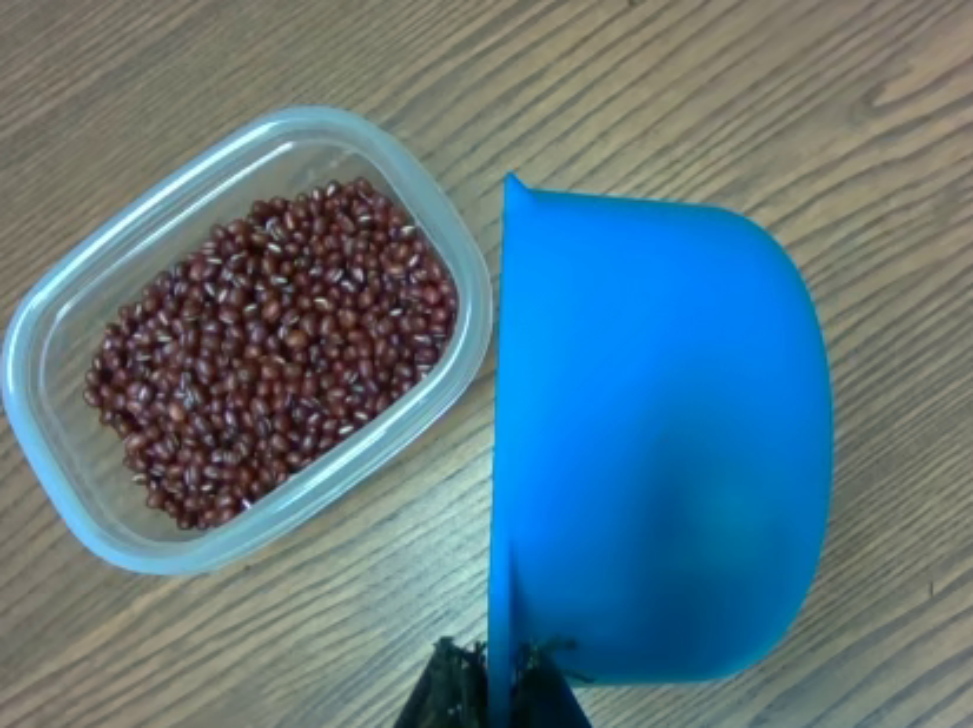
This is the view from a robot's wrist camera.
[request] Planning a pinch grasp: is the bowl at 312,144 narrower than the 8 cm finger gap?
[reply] no
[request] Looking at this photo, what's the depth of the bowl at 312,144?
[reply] 26.2 cm
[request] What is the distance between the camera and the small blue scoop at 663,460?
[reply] 9.5 cm
